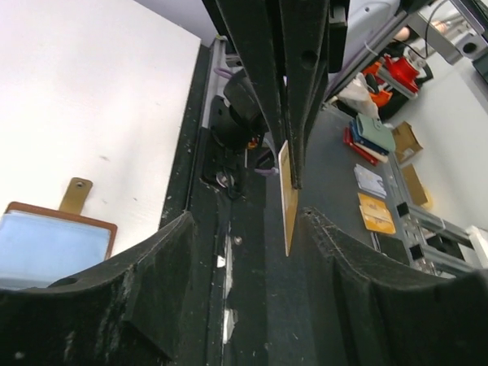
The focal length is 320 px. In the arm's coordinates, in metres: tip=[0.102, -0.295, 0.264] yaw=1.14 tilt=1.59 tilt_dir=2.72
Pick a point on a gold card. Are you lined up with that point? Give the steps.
Gold card: pixel (289, 194)
Going straight down, the gripper lands at: (119, 337)
Offset right in the picture ≈ 0.037 m
Offset up in the picture ≈ 0.036 m
Picture right, in the arm's axes = (cos(yaw), sin(yaw)) = (cos(1.14), sin(1.14)) = (0.418, 0.909)
Picture up, in the arm's axes = (-sin(yaw), cos(yaw)) = (-0.909, 0.418)
Move = offset right × picture right + offset up × picture up = 0.037 × (0.418, 0.909) + 0.036 × (-0.909, 0.418) = (-0.017, 0.049) m
Goal = tip + move = (0.102, -0.295) + (-0.017, 0.049) = (0.085, -0.246) m
Length of the move = √((-0.017)² + 0.049²) = 0.052 m
Lined up (within 0.02 m)? 0.052 ≥ 0.02, so no
